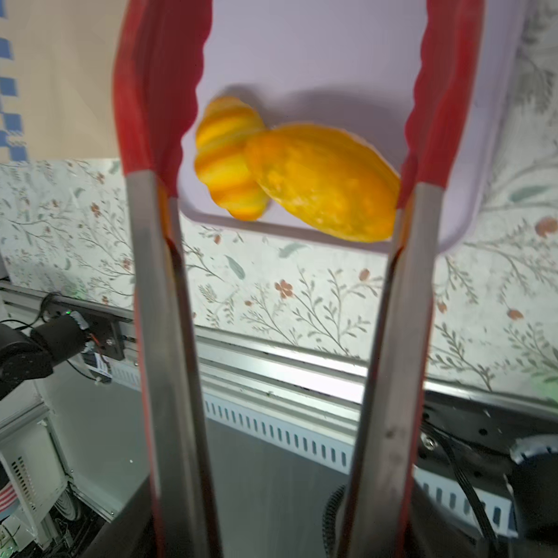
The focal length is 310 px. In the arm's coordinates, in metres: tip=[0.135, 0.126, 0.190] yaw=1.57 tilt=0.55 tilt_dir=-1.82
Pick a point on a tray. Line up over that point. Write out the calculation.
Tray: pixel (322, 63)
Where the gripper would land: (396, 270)
Error right in the picture ≈ -0.065 m
Error up in the picture ≈ 0.136 m
Picture right, in the arm's axes = (cos(yaw), sin(yaw)) = (cos(1.57), sin(1.57)) = (0.001, 1.000)
Picture up, in the arm's axes = (-sin(yaw), cos(yaw)) = (-1.000, 0.001)
Move = error right × picture right + error up × picture up = -0.065 × (0.001, 1.000) + 0.136 × (-1.000, 0.001) = (-0.136, -0.065) m
Target = tip + move = (0.135, 0.126) + (-0.136, -0.065) = (-0.001, 0.061) m
Length of the move = √((-0.136)² + (-0.065)²) = 0.151 m
Lined up to begin with (within 0.02 m)? 0.151 ≥ 0.02, so no
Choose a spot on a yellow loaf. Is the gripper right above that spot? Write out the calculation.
Yellow loaf: pixel (229, 122)
Where the gripper would land: (396, 270)
Error right in the picture ≈ -0.123 m
Error up in the picture ≈ 0.100 m
Picture right, in the arm's axes = (cos(yaw), sin(yaw)) = (cos(1.57), sin(1.57)) = (0.001, 1.000)
Picture up, in the arm's axes = (-sin(yaw), cos(yaw)) = (-1.000, 0.001)
Move = error right × picture right + error up × picture up = -0.123 × (0.001, 1.000) + 0.100 × (-1.000, 0.001) = (-0.100, -0.123) m
Target = tip + move = (0.135, 0.126) + (-0.100, -0.123) = (0.035, 0.003) m
Length of the move = √((-0.100)² + (-0.123)²) = 0.159 m
Lined up (within 0.02 m)? 0.159 ≥ 0.02, so no
